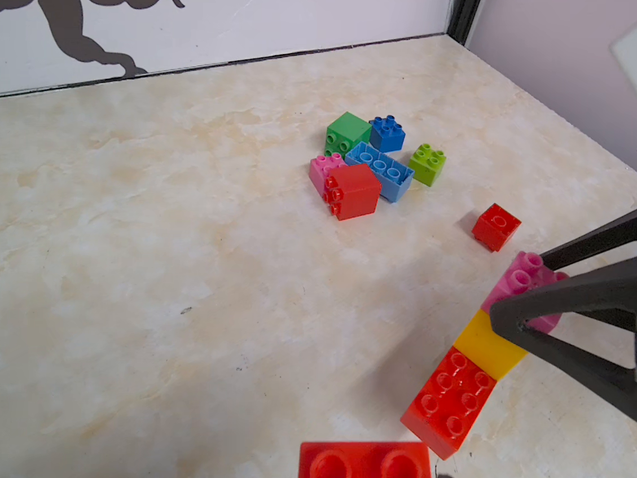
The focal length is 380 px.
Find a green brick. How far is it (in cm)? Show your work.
Position in the image: (351, 129)
Endpoints: (324, 147), (366, 121)
Span in pixels = sqrt((366 - 324)^2 + (147 - 121)^2) = 49 px
True span: about 5.1 cm
Distance from the camera = focal length * true span / span in pixels = 380 * 5.1 / 49 = 39.6 cm
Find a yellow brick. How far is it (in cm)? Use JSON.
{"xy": [479, 343], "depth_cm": 21.3}
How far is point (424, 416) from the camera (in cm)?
20.2
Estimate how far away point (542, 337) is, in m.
0.174
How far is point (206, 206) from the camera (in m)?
0.329
